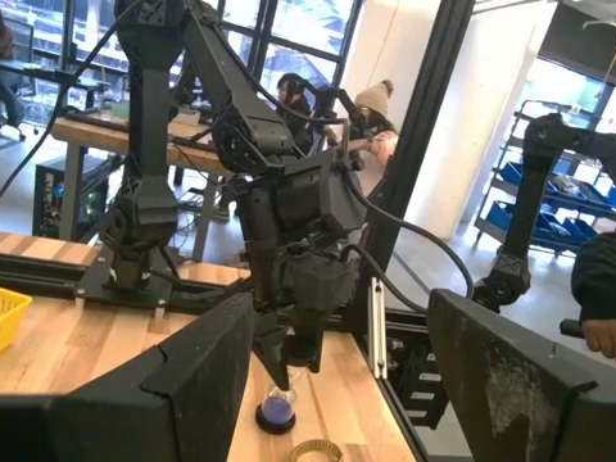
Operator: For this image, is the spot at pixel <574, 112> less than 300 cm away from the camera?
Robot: No.
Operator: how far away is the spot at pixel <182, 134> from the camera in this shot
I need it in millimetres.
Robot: 1934 mm.
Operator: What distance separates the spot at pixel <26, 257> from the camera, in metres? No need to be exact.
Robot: 0.63 m.
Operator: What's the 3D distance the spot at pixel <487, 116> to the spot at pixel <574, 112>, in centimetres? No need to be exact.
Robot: 111 cm.
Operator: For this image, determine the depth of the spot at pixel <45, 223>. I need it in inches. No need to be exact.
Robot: 94 in.
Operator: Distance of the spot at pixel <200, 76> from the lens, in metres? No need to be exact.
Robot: 0.45 m.
